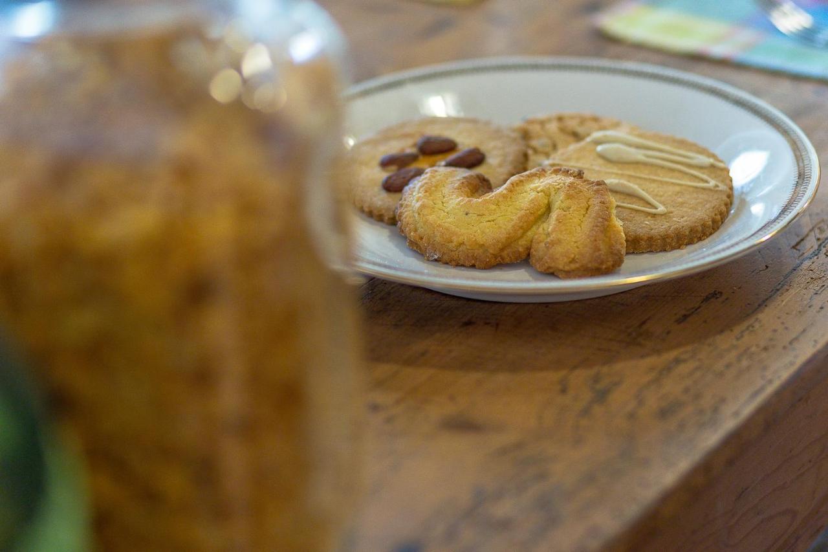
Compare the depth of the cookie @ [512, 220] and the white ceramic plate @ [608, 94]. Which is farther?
white ceramic plate
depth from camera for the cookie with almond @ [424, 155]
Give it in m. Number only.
0.478
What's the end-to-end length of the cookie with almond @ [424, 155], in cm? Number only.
6.6
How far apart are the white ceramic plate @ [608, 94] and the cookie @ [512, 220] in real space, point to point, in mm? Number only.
150
